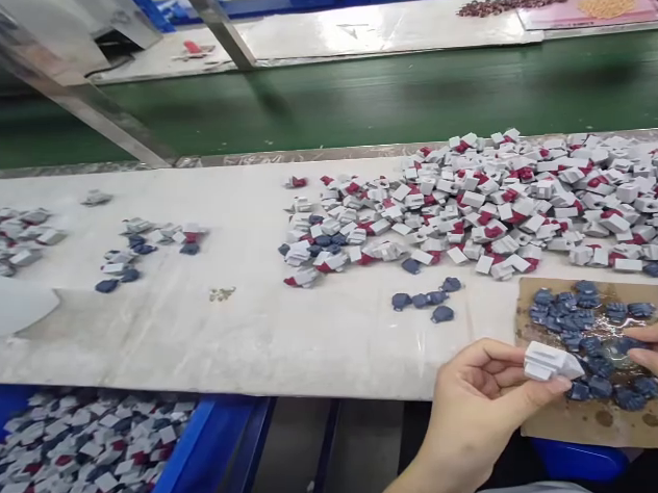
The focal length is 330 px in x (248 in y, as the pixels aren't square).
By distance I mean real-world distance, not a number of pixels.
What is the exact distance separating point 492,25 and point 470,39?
9.5 centimetres

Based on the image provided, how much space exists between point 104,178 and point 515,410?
753mm

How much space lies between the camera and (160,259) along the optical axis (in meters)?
0.520

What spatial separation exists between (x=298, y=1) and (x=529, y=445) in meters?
4.152

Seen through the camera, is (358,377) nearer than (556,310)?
No

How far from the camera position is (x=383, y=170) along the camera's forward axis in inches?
18.09

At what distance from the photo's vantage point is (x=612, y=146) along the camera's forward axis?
326 mm

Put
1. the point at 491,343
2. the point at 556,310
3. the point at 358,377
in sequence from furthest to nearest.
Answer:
the point at 358,377 → the point at 556,310 → the point at 491,343

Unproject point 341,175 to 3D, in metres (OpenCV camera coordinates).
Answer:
(0.023, -0.136, 0.475)

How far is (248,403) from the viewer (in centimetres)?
56.4

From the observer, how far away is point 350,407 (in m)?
0.843

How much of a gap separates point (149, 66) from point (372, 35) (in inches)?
24.53

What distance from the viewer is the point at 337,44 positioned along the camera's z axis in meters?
0.778

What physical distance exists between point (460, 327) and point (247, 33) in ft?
3.863

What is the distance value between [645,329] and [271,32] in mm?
1207

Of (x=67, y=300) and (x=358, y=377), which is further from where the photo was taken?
(x=67, y=300)

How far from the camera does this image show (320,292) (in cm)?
39.9

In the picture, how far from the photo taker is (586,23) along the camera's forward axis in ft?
1.783

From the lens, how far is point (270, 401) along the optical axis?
1.948 feet

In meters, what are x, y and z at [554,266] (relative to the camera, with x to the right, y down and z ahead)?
(0.241, 0.031, 0.309)

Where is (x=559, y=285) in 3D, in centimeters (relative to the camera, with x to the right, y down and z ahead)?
(23.6, 5.6, 29.5)

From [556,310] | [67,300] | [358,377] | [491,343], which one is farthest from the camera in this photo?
[67,300]

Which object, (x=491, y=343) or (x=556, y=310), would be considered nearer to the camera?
(x=491, y=343)
